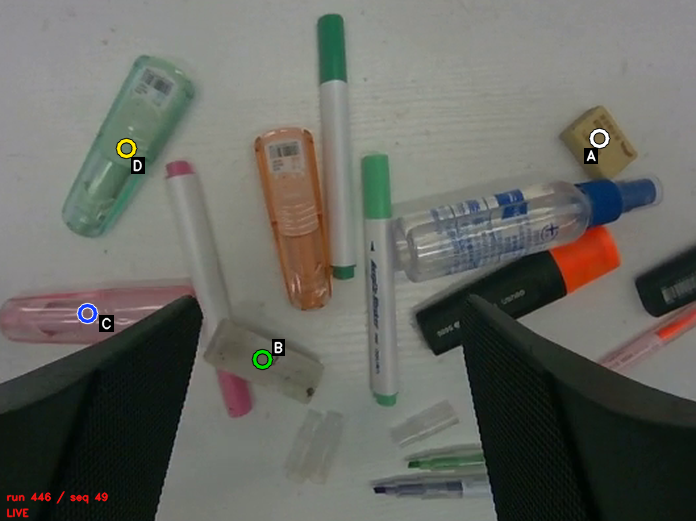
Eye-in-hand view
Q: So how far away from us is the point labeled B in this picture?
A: Maybe 23.1 cm.
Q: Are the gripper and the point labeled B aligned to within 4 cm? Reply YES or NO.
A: NO.
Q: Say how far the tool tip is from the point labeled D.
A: 13.5 cm, roughly.
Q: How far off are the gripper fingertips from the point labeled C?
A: I'd put it at 13.4 cm.
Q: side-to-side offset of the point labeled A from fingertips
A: About 13.1 cm right.
